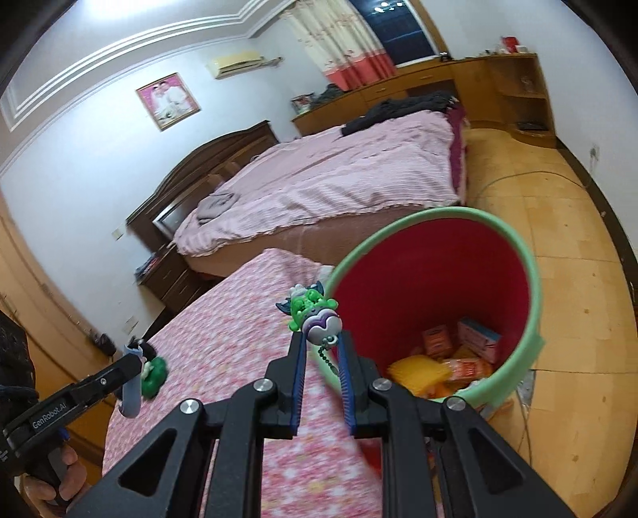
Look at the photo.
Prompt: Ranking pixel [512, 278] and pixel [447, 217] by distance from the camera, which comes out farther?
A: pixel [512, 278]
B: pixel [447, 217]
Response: B

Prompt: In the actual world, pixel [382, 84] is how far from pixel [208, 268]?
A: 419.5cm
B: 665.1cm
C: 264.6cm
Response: C

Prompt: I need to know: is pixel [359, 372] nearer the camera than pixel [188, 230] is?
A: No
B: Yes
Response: B

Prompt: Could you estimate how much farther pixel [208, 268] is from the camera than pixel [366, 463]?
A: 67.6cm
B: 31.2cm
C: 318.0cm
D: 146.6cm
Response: D

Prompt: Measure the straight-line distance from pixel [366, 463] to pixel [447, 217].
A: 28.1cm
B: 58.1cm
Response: A

